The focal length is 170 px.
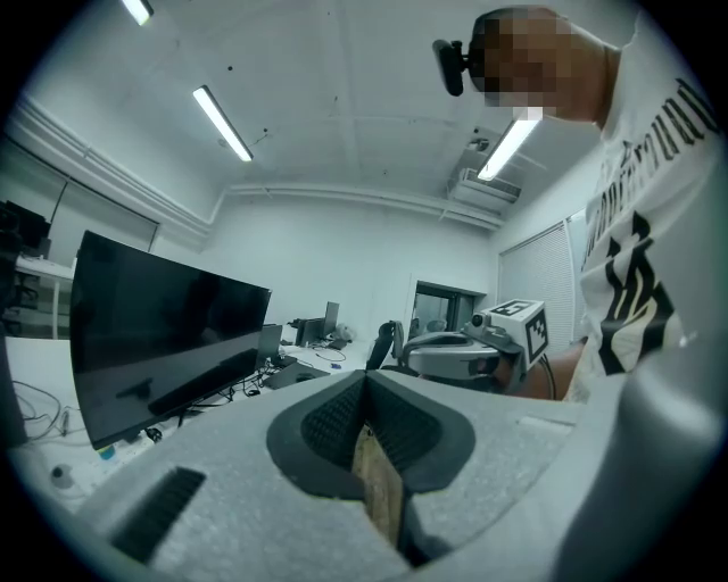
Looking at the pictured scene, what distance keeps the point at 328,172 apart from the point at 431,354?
338.4 cm

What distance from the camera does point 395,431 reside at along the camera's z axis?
0.232 feet

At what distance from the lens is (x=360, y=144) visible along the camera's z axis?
2161 mm

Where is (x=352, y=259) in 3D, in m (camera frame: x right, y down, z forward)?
(-0.192, -0.414, 2.596)

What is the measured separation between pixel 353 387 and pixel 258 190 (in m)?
3.679

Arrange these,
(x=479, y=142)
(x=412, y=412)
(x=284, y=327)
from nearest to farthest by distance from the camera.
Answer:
(x=412, y=412) < (x=479, y=142) < (x=284, y=327)

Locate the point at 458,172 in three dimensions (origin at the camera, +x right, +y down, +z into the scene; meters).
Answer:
(1.512, -1.841, 2.246)

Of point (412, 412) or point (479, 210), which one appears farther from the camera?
point (479, 210)

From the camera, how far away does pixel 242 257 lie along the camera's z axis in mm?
2681

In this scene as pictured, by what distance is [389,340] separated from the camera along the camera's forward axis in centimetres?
153.6

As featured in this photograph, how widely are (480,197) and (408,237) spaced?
1277mm

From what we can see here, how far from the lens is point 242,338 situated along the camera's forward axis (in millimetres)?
521

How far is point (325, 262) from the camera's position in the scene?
8.546 ft

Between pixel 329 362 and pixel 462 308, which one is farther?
pixel 462 308

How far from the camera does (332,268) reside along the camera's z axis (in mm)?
2586

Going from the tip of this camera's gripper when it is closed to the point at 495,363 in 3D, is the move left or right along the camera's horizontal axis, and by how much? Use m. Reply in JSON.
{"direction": "right", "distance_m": 0.140}

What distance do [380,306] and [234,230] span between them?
121.36 inches

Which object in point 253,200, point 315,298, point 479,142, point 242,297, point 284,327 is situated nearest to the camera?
point 242,297

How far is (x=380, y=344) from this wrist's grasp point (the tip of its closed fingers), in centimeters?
148.0

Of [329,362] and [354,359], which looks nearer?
[329,362]

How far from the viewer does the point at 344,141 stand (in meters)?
2.025

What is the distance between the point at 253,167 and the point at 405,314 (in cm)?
387.4

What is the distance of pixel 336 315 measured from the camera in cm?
222.0

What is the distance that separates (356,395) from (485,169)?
2.291 metres

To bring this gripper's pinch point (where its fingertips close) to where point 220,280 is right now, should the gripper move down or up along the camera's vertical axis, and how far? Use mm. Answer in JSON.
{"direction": "up", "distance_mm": 71}

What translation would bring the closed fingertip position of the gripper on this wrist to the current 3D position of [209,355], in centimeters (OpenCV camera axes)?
(-44.3, 14.0, 25.6)

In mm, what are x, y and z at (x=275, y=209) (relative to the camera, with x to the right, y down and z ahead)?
(-1622, -1412, 2781)
